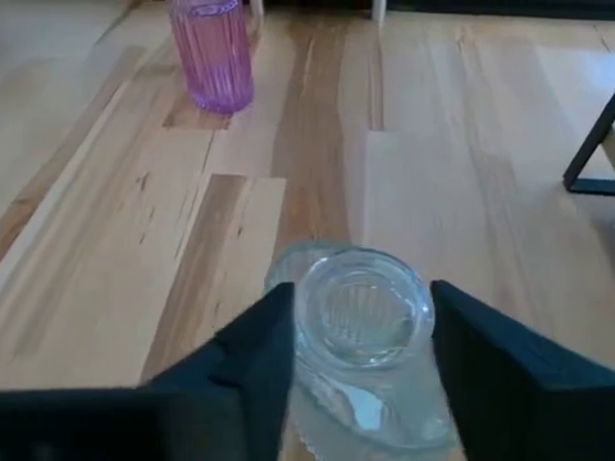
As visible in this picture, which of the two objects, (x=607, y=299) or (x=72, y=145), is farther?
(x=72, y=145)

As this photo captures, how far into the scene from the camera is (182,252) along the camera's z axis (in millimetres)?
211

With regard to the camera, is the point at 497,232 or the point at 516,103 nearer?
the point at 497,232

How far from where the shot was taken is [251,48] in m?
0.33

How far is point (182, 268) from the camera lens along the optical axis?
0.21 metres

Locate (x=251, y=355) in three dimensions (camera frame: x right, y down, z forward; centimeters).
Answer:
(-0.9, 2.0, 6.7)

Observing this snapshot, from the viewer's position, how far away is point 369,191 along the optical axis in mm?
234

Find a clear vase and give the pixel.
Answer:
(355, 334)

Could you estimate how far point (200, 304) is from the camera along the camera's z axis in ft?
0.64

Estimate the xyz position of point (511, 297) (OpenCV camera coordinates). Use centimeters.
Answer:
(9.6, 3.2, 19.1)

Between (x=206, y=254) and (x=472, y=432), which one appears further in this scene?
(x=206, y=254)

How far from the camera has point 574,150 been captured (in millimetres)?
249

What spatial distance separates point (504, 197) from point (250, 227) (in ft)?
0.46

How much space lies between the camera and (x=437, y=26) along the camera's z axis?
0.34 m

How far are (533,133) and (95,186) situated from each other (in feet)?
0.88

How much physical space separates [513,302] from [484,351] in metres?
0.13

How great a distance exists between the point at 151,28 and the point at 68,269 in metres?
0.23

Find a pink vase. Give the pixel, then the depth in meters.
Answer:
[212, 53], 0.258 meters

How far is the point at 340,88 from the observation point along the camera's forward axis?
29.2 cm
